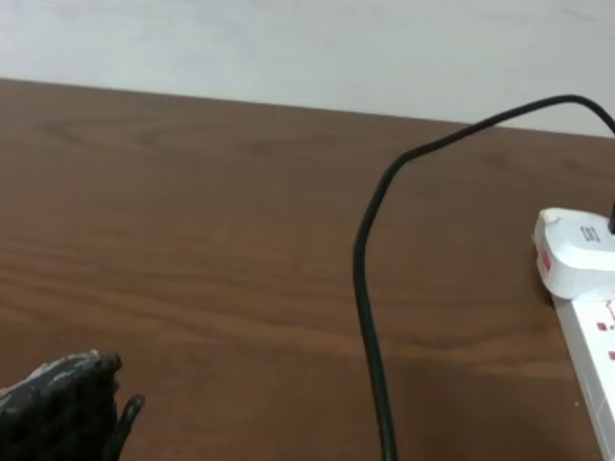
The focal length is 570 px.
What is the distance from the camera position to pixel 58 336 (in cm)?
34.6

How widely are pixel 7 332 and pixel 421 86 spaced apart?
435mm

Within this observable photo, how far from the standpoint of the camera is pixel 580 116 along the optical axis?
0.578 m

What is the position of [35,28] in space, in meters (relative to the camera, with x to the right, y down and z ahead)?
(-0.282, -0.213, 0.624)

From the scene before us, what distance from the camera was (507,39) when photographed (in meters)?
0.549

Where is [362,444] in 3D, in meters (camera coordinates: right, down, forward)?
(0.028, 0.104, 0.282)

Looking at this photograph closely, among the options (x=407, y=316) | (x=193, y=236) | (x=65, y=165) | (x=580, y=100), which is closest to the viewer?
(x=407, y=316)

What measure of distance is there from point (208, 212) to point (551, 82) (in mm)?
378

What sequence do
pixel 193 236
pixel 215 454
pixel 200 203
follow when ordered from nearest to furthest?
pixel 215 454, pixel 193 236, pixel 200 203

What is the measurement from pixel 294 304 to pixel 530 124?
37.6 centimetres

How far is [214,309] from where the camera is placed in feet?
1.190

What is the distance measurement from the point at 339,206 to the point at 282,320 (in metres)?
0.134

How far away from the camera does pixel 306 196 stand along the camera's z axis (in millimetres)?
472

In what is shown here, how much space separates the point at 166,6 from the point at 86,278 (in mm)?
328

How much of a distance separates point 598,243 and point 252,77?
0.418 m

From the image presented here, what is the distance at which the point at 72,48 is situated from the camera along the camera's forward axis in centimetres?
63.0

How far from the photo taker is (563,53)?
546 millimetres

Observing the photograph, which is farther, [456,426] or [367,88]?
[367,88]

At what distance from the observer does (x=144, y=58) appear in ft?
2.049

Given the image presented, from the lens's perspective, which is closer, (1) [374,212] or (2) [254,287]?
(2) [254,287]

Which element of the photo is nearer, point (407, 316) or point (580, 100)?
point (407, 316)

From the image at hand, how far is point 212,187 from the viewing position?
482mm

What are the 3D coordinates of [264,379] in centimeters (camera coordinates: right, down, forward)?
(-2.2, 8.0, 31.7)
